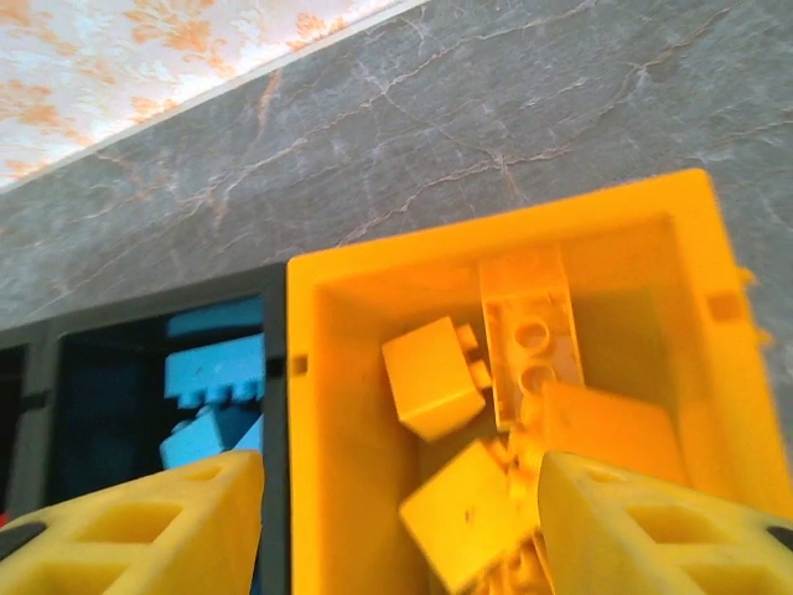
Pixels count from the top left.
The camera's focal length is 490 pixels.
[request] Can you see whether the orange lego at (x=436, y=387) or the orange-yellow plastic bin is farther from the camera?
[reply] The orange lego, it's more distant.
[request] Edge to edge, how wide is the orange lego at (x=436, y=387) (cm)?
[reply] I'd say 3.5 centimetres.
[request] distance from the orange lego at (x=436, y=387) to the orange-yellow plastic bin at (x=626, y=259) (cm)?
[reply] It's about 7.6 centimetres.
